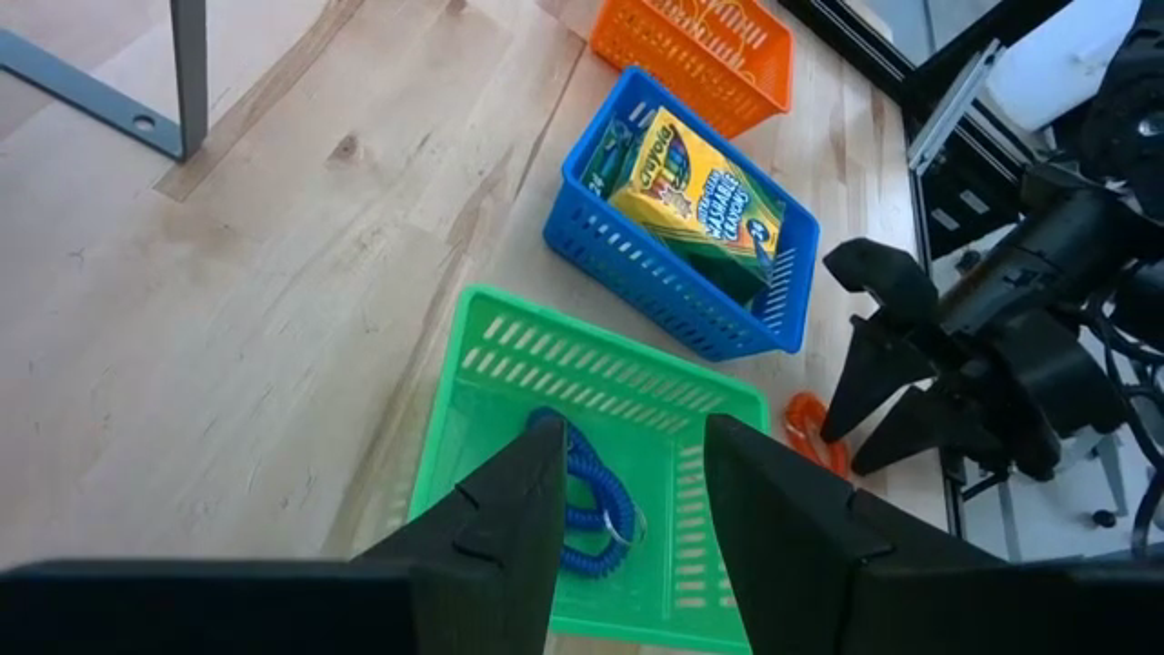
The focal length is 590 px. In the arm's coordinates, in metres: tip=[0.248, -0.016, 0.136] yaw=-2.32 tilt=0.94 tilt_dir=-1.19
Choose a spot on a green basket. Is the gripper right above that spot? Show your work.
Green basket: pixel (531, 361)
Going straight down, the gripper lands at: (422, 537)
Offset right in the picture ≈ 0.029 m
Offset up in the picture ≈ 0.068 m
Picture right, in the arm's axes = (cos(yaw), sin(yaw)) = (cos(-2.32), sin(-2.32)) = (-0.681, -0.732)
Picture up, in the arm's axes = (-sin(yaw), cos(yaw)) = (0.732, -0.681)
Move = offset right · picture right + offset up · picture up = 0.029 · (-0.681, -0.732) + 0.068 · (0.732, -0.681) = (0.030, -0.068) m
Target = tip + move = (0.248, -0.016) + (0.030, -0.068) = (0.278, -0.084) m
Length of the move = √(0.030² + (-0.068)²) = 0.074 m
Lined up (within 0.02 m)? 0.074 ≥ 0.02, so no
